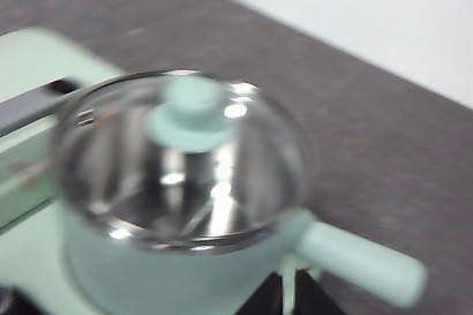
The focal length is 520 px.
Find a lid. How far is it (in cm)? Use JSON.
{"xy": [219, 180], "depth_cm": 36.0}
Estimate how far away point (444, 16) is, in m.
0.67
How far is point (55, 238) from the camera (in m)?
0.36
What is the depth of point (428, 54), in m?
0.71
